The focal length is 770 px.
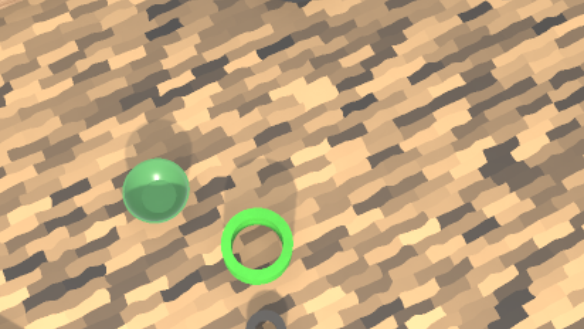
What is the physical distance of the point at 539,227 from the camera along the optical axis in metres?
1.199

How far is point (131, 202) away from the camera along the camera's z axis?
1.170 m

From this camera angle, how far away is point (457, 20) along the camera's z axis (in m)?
1.301

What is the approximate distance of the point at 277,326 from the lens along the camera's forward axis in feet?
3.691

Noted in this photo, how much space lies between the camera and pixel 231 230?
113.4cm
